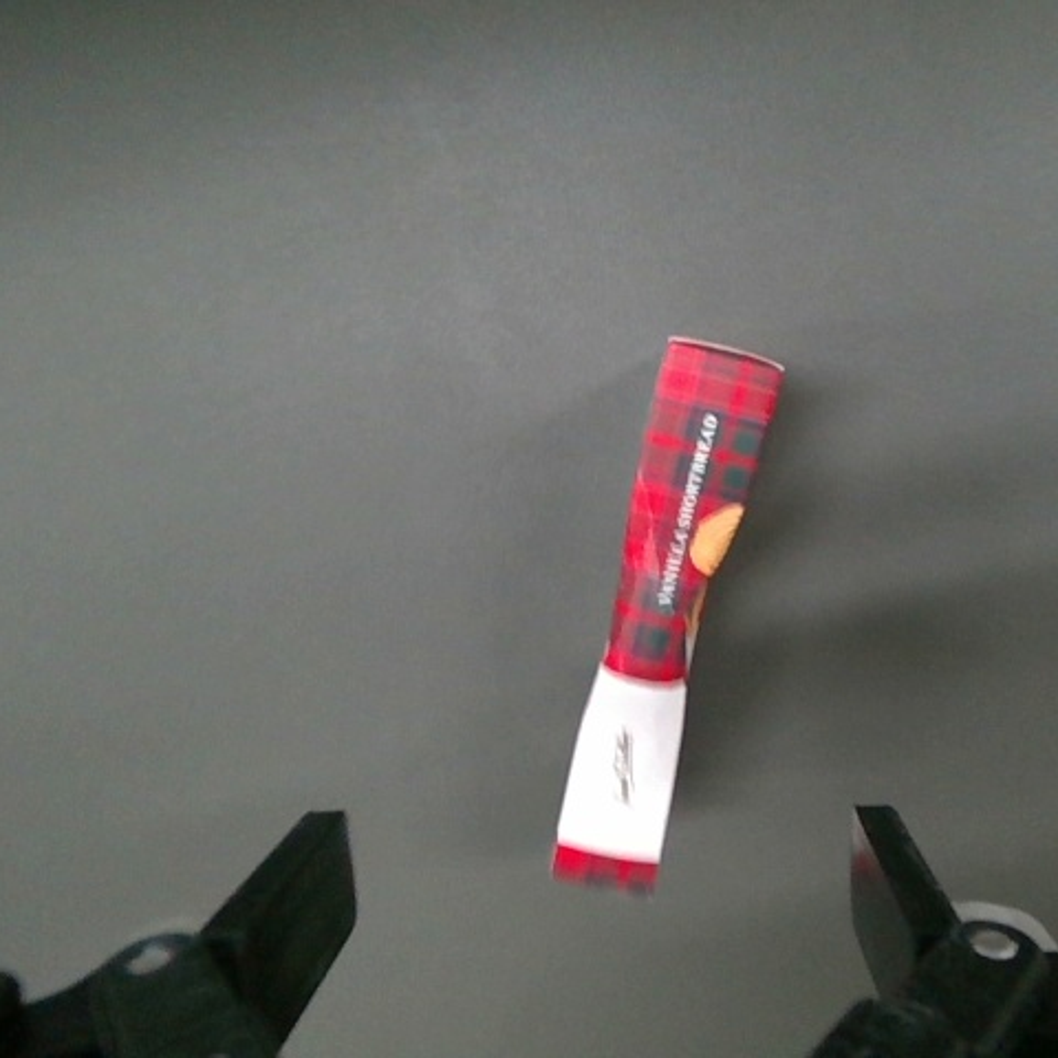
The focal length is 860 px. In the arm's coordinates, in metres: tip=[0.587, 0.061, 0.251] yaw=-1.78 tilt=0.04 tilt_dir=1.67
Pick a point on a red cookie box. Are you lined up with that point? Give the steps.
Red cookie box: pixel (664, 613)
Going straight down, the gripper lands at: (637, 616)
Error right in the picture ≈ 0.010 m
Error up in the picture ≈ 0.002 m
Picture right, in the arm's axes = (cos(yaw), sin(yaw)) = (cos(-1.78), sin(-1.78)) = (-0.208, -0.978)
Picture up, in the arm's axes = (-sin(yaw), cos(yaw)) = (0.978, -0.208)
Move = error right · picture right + error up · picture up = 0.010 · (-0.208, -0.978) + 0.002 · (0.978, -0.208) = (0.000, -0.010) m
New position = tip + move = (0.587, 0.061) + (0.000, -0.010) = (0.587, 0.051) m
Distance to move = √(0.000² + (-0.010)²) = 0.010 m
Lined up (within 0.02 m)? 0.010 < 0.02, so yes
